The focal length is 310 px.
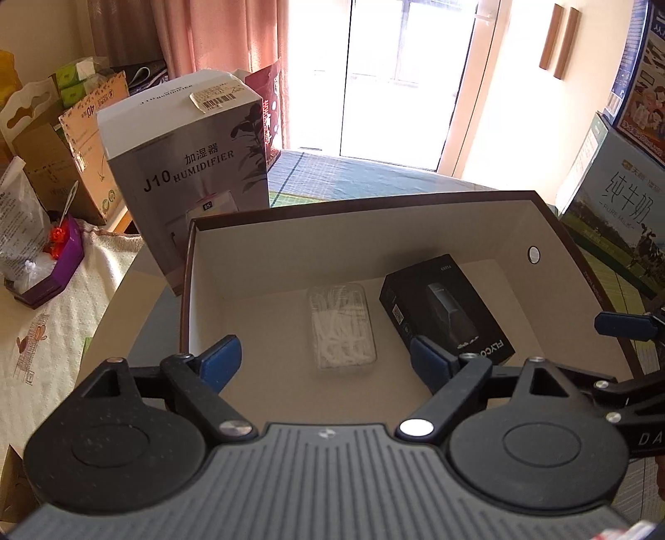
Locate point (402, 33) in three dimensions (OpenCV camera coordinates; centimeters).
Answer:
(33.9, -103.2, 107.4)

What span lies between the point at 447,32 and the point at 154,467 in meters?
1.56

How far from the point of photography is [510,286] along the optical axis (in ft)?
1.11

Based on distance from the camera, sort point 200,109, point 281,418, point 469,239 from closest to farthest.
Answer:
point 200,109
point 281,418
point 469,239

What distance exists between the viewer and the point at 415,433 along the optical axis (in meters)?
0.06

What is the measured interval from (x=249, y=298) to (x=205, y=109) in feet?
0.61

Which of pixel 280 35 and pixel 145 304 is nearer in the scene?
pixel 145 304

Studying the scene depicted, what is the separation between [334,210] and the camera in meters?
0.25

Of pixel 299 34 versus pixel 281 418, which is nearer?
pixel 281 418

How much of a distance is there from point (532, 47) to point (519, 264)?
0.84 m

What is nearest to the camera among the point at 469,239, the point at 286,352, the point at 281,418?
the point at 281,418

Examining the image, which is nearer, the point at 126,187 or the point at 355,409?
the point at 126,187

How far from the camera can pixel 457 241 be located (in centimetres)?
31.2

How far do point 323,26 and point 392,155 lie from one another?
79.8 centimetres

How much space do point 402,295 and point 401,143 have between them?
147.5cm

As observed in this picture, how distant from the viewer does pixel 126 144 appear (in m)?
0.18

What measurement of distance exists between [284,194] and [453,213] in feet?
0.78

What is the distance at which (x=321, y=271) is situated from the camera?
0.979ft

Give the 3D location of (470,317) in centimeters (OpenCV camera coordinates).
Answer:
(13.3, 5.0, 26.3)

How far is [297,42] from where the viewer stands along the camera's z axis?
104.1cm

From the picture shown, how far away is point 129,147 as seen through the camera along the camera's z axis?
0.18 m

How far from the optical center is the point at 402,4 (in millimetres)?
963

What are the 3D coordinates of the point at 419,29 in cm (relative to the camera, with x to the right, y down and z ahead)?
(41.2, -104.8, 104.4)
